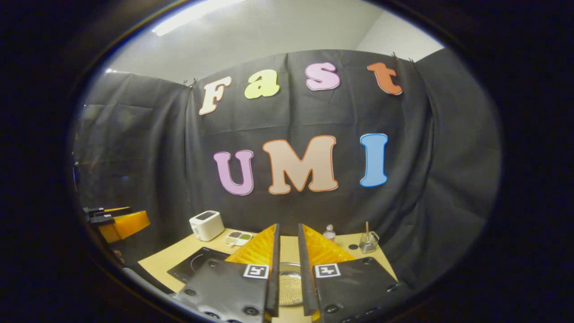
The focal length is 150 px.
**Quick one: depth of the spot at pixel (296, 161)? Roughly is fine. Reply in plain English.**
It's about 710 mm away.

**What distance separates the spot at pixel (257, 160) from the small bottle at pixel (330, 232)? Roughly is fine. Reply in plain English.**
Around 548 mm.

**From where the camera stands, is the spot at pixel (298, 184) or the small bottle at pixel (330, 232) closer? Reply in plain English.**
That would be the small bottle at pixel (330, 232).

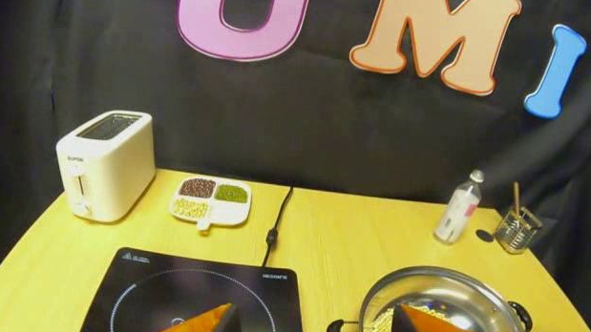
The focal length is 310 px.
**Quick one: depth of the spot at pixel (183, 146)? Roughly is fine. Reply in plain English.**
It's about 668 mm away.

**What distance separates the pot at pixel (437, 307) from the spot at pixel (86, 88)? Roughly is fine. Reply in plain English.**
Around 881 mm.

**From where the camera stands, is the spot at pixel (486, 272) or the pot at pixel (437, 307) closer? Reply in plain English.**
That would be the pot at pixel (437, 307).

